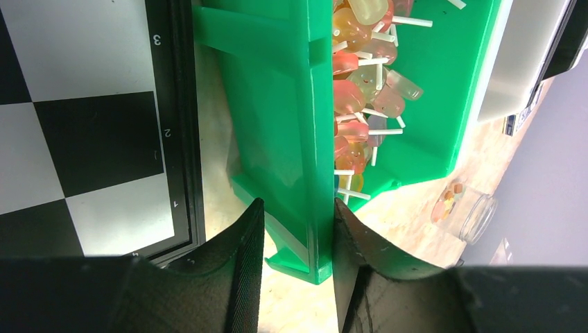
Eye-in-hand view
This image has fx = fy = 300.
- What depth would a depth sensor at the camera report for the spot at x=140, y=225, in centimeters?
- It's about 12.9 centimeters away.
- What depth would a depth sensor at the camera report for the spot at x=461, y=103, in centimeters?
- It's about 17.0 centimeters away.
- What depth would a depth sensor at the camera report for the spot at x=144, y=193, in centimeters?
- It's about 12.4 centimeters away.
